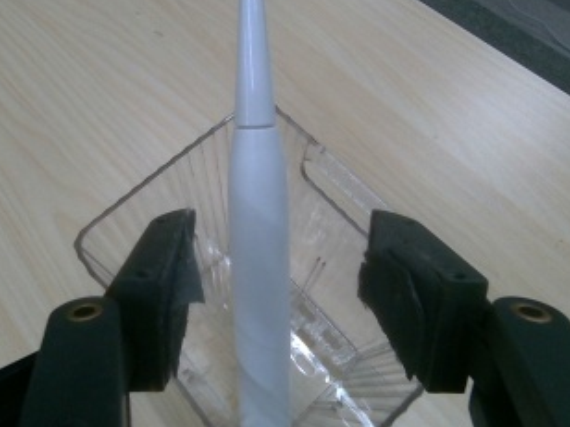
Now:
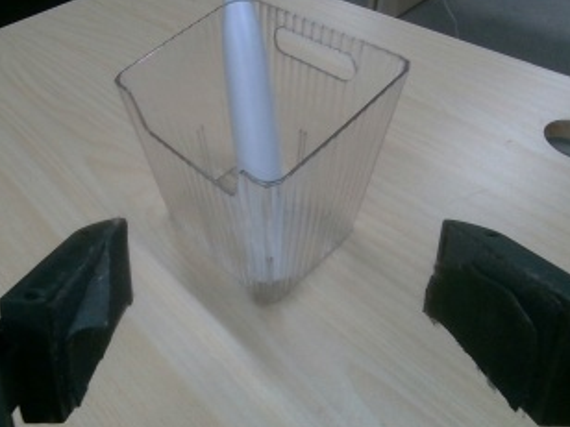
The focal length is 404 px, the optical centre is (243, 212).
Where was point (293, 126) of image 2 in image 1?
[309, 250]
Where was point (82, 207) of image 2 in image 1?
[47, 290]
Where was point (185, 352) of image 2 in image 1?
out of view
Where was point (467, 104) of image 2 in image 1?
[519, 177]
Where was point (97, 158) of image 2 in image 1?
[67, 213]
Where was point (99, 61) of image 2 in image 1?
[74, 51]
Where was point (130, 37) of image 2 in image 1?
[116, 14]
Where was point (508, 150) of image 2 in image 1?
[556, 257]
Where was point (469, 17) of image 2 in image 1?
out of view
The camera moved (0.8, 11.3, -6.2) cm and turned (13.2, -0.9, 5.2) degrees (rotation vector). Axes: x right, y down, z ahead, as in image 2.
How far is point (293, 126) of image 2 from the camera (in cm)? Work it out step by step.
In image 1: (309, 250)
Lens distortion: small
With the camera's turn undone = (309, 250) rotated by (-13.2, 0.9, -5.2) degrees = (327, 341)
Shift in y = 341 - 126 = 215 px
Pixels from centre = 341 - 212 = 129 px
Depth = (focal length × move down - pixels from centre × move ahead) / shift = (404 × 11.3 - 129 × (-6.2)) / 215 = (4565.2 - (-799.8)) / 215 = 5365 / 215 = 25.0 cm
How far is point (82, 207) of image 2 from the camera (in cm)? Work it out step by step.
In image 1: (47, 290)
Lens distortion: small
With the camera's turn undone = (47, 290) rotated by (-13.2, 0.9, -5.2) degrees = (52, 411)
Shift in y = 411 - 207 = 204 px
Pixels from centre = 411 - 212 = 199 px
Depth = (focal length × move down - pixels from centre × move ahead) / shift = (404 × 11.3 - 199 × (-6.2)) / 204 = (4565.2 - (-1233.8)) / 204 = 5799 / 204 = 28.4 cm
